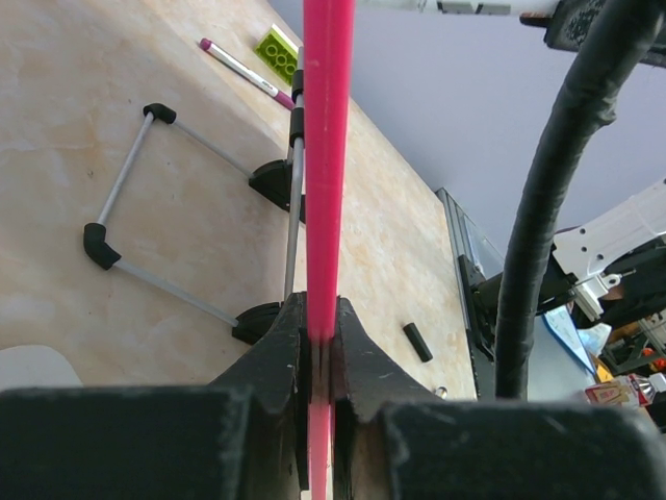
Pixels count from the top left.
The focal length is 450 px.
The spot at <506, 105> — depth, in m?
Roughly 0.812 m

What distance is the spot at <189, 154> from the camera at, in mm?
Roughly 342 mm

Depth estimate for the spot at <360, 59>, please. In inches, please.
Roughly 30.6 in

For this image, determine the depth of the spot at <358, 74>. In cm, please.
Roughly 79.3 cm

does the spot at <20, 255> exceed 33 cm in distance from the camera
No

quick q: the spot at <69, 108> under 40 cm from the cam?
Yes

